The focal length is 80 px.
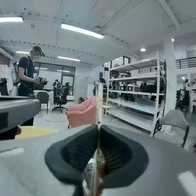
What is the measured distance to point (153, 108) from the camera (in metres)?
1.91

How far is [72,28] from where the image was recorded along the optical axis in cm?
151.9

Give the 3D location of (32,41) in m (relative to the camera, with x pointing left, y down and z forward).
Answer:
(2.784, -2.212, 2.398)

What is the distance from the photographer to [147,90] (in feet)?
5.77

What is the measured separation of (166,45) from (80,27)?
2.32 m

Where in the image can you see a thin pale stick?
(99, 100)

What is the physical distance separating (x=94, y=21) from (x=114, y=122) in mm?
2981

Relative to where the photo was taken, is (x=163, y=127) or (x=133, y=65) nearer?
(x=163, y=127)

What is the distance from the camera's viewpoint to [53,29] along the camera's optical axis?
1.85 m

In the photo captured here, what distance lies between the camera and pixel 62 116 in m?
2.77

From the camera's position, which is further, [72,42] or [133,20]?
[72,42]

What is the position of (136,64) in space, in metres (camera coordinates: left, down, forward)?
(-1.089, -0.934, 2.059)

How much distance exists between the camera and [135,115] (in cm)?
247.5

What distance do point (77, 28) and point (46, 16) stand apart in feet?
3.13

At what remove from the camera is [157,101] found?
1.51m

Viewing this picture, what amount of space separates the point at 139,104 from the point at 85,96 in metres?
3.96

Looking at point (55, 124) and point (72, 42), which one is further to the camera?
point (72, 42)

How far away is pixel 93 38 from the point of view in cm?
238.2
